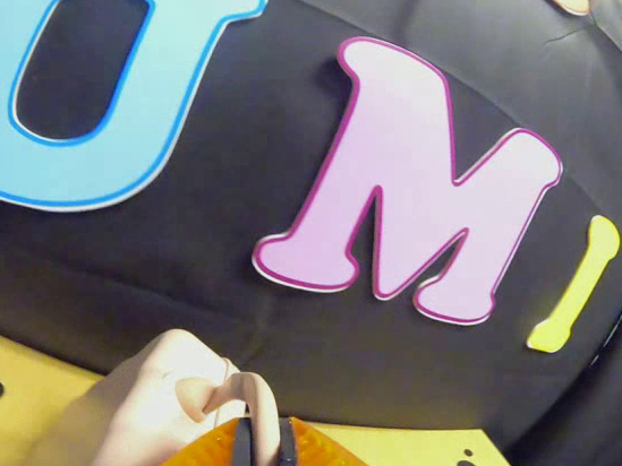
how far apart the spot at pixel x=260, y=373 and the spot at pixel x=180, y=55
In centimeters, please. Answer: 47.0
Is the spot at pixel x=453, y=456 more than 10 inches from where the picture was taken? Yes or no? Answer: Yes
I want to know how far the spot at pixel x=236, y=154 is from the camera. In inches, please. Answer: 13.8
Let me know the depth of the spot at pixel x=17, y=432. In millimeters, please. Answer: 288
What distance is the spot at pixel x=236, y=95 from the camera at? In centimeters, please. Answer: 32.9
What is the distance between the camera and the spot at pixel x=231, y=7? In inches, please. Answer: 11.4
